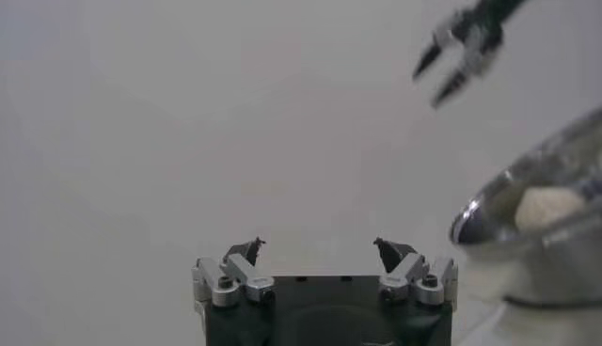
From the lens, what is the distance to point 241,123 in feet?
2.108

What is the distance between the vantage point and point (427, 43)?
642 millimetres

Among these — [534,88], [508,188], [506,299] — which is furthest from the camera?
[534,88]

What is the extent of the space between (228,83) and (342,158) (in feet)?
0.939

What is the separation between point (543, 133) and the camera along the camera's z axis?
2.002 ft

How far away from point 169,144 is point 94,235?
0.793 feet

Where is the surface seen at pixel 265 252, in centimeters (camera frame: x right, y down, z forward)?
(-7.5, 15.8, 62.8)

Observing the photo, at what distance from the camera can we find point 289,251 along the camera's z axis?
62.6cm

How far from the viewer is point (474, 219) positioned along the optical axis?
1.386 ft

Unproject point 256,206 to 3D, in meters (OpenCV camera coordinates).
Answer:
(-0.094, 0.065, 0.633)

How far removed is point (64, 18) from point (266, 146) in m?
0.499

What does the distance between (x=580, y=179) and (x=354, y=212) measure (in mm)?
353

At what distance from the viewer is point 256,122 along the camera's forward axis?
643mm

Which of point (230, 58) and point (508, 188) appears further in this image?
point (230, 58)

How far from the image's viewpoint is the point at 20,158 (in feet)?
2.074

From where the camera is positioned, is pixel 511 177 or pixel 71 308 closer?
pixel 511 177

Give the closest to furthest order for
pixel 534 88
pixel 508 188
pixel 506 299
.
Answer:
pixel 506 299 → pixel 508 188 → pixel 534 88

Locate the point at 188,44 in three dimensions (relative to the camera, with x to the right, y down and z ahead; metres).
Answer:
(-0.240, -0.273, 0.648)

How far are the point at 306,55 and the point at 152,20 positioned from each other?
0.332m

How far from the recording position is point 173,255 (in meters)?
0.628

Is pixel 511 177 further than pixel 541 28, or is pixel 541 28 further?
pixel 541 28

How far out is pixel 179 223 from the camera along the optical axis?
63.2cm

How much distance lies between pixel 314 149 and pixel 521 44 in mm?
476
